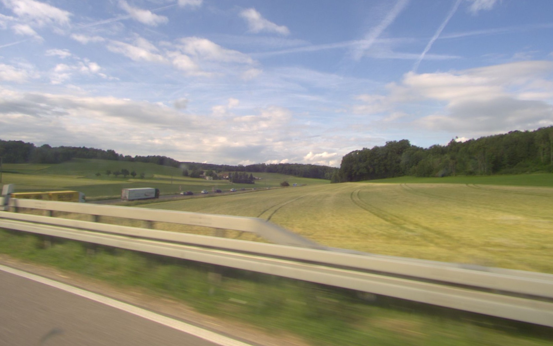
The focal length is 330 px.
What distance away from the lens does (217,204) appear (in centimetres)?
7655

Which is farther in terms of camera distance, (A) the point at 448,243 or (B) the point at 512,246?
(A) the point at 448,243

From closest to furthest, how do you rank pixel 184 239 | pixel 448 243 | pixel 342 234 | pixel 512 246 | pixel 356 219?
pixel 512 246
pixel 448 243
pixel 184 239
pixel 342 234
pixel 356 219

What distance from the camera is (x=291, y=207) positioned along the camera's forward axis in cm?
5702

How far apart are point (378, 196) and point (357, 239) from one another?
5677cm

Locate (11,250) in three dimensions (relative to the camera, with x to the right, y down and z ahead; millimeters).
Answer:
(-4831, 1346, 5777)

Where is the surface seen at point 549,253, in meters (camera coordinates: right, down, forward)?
(15.00, 4.22, 18.89)

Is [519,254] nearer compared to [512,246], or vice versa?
[519,254]

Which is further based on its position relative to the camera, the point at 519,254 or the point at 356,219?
the point at 356,219

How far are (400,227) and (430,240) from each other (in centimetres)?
700

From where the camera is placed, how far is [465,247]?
835 inches

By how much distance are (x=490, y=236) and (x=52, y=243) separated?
27.3 meters

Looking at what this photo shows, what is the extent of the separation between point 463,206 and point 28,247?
177 feet

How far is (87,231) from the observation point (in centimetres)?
511

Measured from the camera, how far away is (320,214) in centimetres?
4484

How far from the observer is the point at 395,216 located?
129 feet

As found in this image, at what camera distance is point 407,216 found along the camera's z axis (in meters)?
38.8

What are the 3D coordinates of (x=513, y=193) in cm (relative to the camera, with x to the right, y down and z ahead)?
(4643, 381, 6713)

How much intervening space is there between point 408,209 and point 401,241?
25447 millimetres

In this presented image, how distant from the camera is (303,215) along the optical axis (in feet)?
144

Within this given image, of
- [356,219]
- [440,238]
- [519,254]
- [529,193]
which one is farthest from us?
[529,193]

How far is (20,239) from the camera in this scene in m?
6.28

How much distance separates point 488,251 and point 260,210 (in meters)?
36.8
